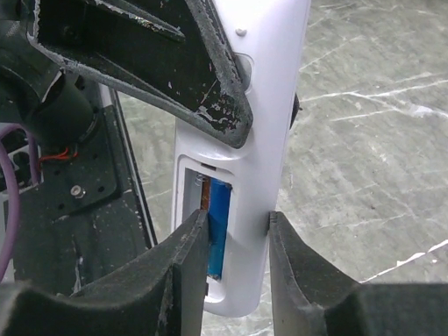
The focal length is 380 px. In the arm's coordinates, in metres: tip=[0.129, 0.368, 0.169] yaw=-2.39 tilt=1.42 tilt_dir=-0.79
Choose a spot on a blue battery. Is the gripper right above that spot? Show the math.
Blue battery: pixel (219, 186)
Going straight down, the gripper lands at: (238, 218)
Error right in the image ~ -0.004 m
Error up in the image ~ 0.007 m
Image right, in the arm's axes = (cos(yaw), sin(yaw)) = (cos(-2.39), sin(-2.39)) = (-0.731, -0.683)
Image up, in the arm's axes = (-sin(yaw), cos(yaw)) = (0.683, -0.731)
Move = error right * image right + error up * image up = -0.004 * (-0.731, -0.683) + 0.007 * (0.683, -0.731) = (0.008, -0.002) m
New position = tip + move = (0.129, 0.368) + (0.008, -0.002) = (0.137, 0.366) m
Distance to move = sqrt(0.008**2 + (-0.002)**2) = 0.008 m
Lined up (within 0.02 m)? 0.008 < 0.02, so yes
